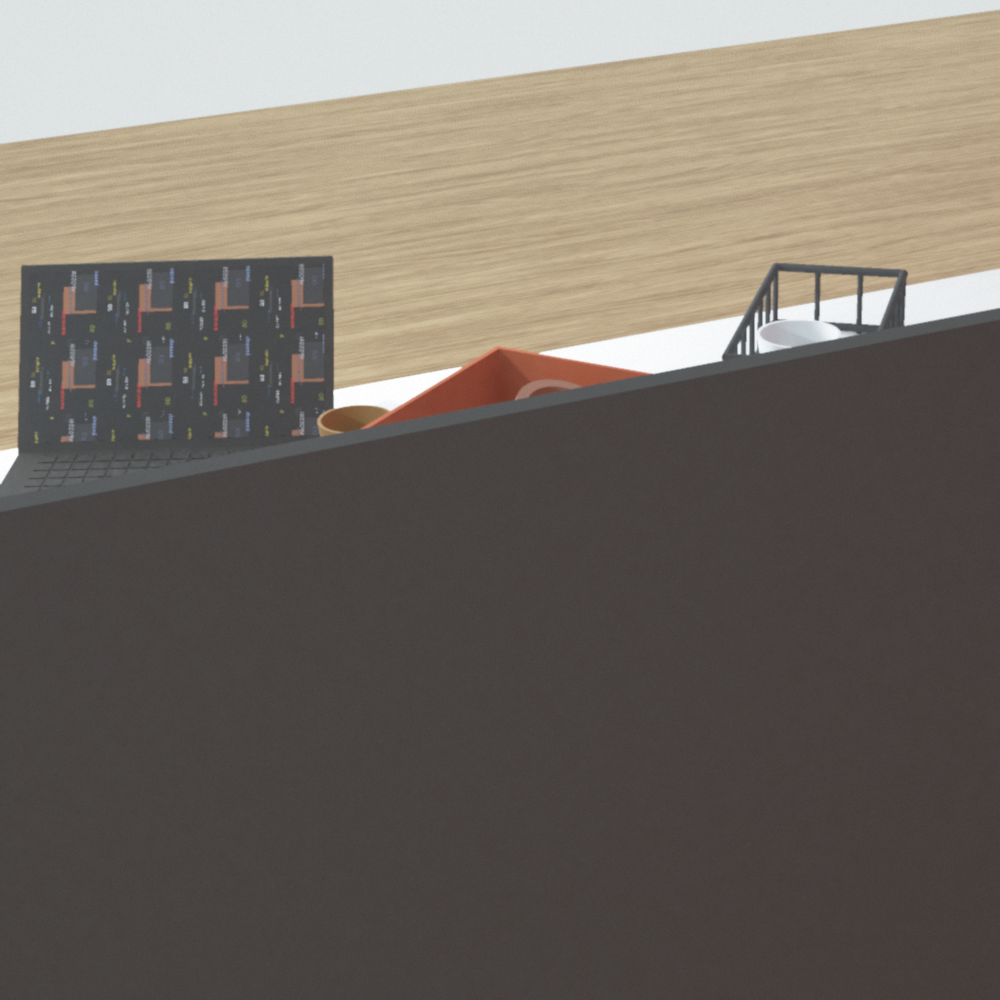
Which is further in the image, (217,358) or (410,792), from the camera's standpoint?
(217,358)

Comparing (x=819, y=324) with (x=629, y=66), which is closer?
(x=819, y=324)

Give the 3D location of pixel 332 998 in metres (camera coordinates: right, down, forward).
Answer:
(-0.113, 0.336, 1.400)

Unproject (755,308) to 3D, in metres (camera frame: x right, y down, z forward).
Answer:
(0.269, -0.202, 2.189)

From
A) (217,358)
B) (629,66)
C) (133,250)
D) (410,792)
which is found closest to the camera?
(410,792)

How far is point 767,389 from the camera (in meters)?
1.350

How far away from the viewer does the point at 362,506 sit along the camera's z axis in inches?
49.93

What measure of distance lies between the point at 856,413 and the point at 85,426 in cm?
94.9

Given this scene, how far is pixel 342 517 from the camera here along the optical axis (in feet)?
4.153

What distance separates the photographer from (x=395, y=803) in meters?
1.360

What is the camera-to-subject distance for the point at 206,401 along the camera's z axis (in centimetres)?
207.5

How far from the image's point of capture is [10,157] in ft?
19.597

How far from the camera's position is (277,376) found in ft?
6.810

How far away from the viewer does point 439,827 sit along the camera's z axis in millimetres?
1381

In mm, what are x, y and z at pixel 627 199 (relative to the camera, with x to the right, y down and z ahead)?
(328, -772, 5344)

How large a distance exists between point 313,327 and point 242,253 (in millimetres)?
3037

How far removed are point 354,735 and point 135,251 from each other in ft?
12.918

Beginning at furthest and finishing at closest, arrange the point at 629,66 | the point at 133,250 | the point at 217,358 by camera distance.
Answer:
the point at 629,66 > the point at 133,250 > the point at 217,358

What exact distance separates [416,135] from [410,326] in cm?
163.2

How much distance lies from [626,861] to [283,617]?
0.337 metres

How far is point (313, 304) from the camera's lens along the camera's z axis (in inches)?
82.16

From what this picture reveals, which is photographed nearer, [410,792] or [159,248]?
[410,792]

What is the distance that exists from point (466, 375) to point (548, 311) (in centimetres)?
266.7
